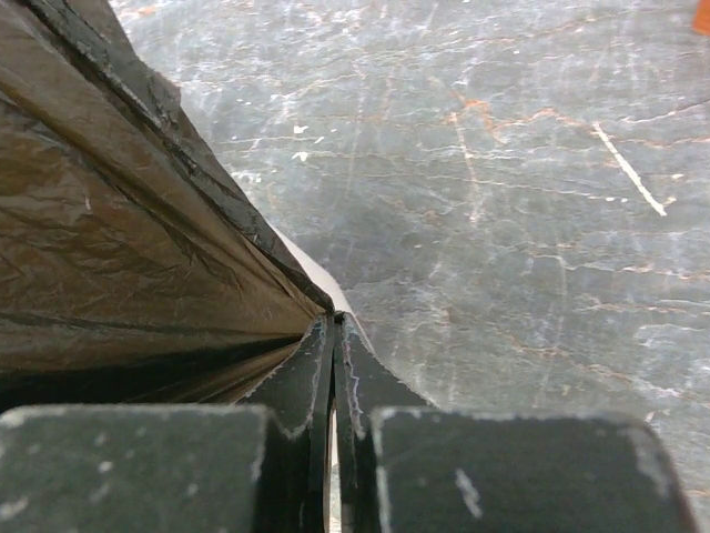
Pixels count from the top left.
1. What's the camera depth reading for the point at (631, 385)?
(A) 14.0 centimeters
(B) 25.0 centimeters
B
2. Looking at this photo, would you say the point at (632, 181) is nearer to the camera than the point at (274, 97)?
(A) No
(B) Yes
B
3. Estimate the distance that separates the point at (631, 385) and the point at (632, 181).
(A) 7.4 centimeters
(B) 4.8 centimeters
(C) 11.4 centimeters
C
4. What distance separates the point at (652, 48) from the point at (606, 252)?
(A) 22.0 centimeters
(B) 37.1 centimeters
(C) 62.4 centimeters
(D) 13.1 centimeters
D
